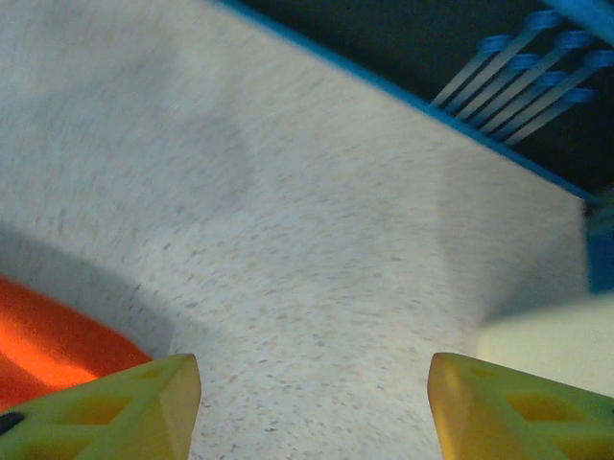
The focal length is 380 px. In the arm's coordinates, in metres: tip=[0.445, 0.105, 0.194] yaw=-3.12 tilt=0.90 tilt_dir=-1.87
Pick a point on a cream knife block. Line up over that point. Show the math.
Cream knife block: at (548, 335)
Where the gripper would land: (211, 381)
Offset right in the image ≈ 0.232 m
Offset up in the image ≈ 0.030 m
Image right, in the arm's axes = (cos(yaw), sin(yaw)) = (cos(-3.12), sin(-3.12)) = (-1.000, -0.022)
Image up, in the arm's axes = (-sin(yaw), cos(yaw)) = (0.022, -1.000)
Move = offset right * image right + offset up * image up = 0.232 * (-1.000, -0.022) + 0.030 * (0.022, -1.000) = (-0.231, -0.035) m
Target = tip + move = (0.445, 0.105) + (-0.231, -0.035) = (0.214, 0.070) m
Distance to move = sqrt((-0.231)^2 + (-0.035)^2) = 0.234 m
Lined up to begin with (within 0.02 m)? 0.234 >= 0.02, so no
